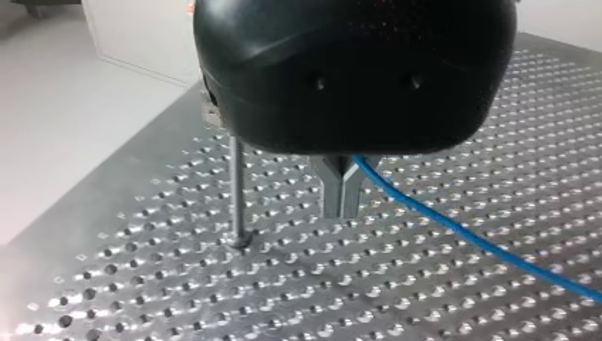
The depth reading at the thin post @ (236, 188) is 0.27 m.
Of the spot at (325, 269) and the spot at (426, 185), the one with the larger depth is the spot at (426, 185).
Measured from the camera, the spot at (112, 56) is 1.62 m away.
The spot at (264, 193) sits 0.34 m from the camera.
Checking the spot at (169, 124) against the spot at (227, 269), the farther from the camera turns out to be the spot at (169, 124).
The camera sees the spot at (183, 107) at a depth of 0.41 m.
